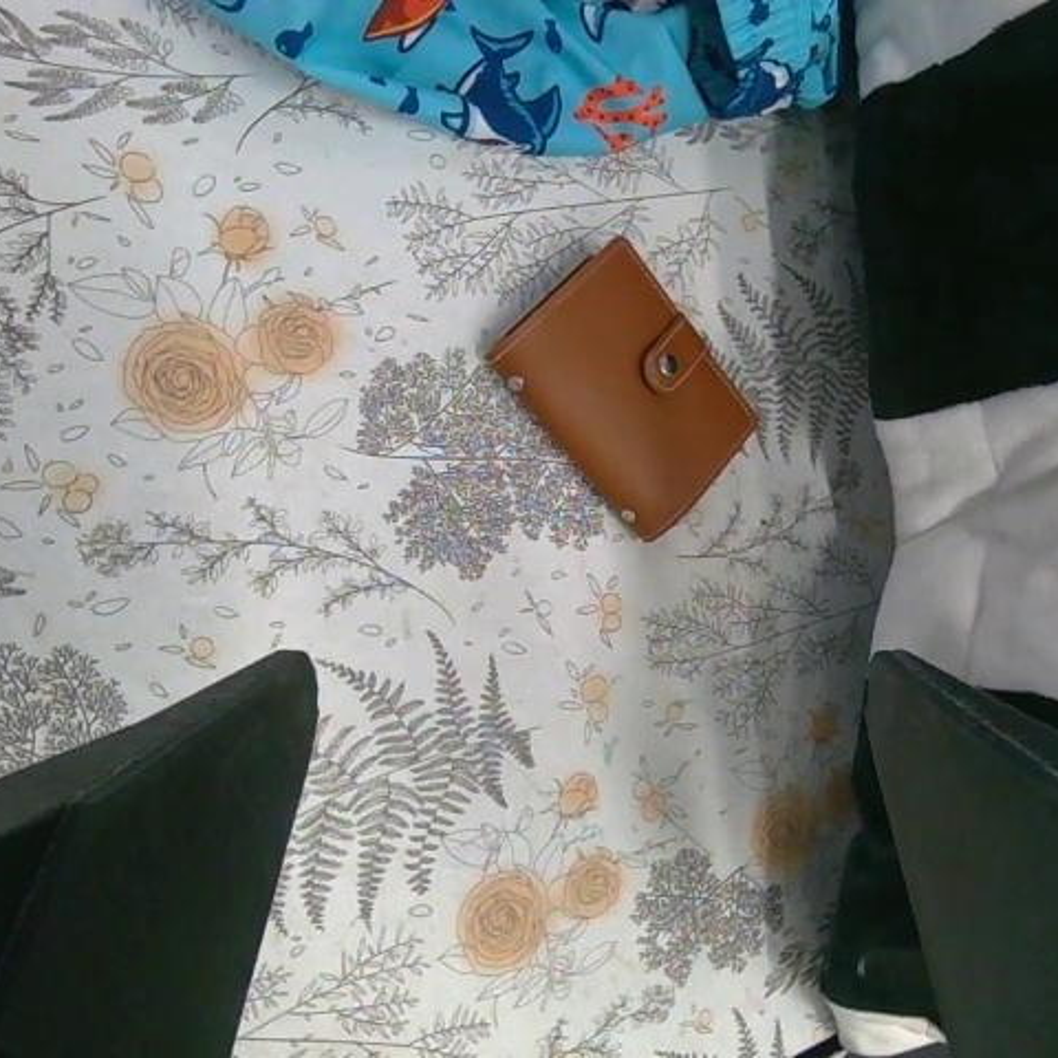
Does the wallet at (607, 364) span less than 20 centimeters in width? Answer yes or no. Yes.
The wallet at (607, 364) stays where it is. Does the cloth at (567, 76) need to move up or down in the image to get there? down
